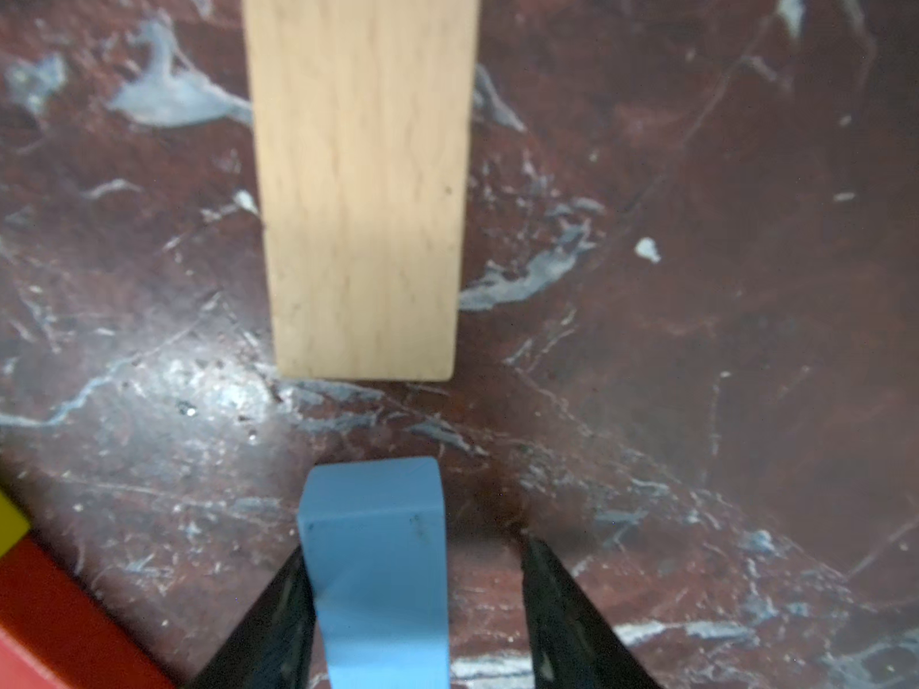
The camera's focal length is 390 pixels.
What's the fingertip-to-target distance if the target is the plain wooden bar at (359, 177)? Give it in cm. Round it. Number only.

8

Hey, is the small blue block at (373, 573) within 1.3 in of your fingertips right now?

Yes.

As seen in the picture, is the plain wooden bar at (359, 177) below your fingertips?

No.

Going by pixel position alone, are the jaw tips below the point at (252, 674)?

No.

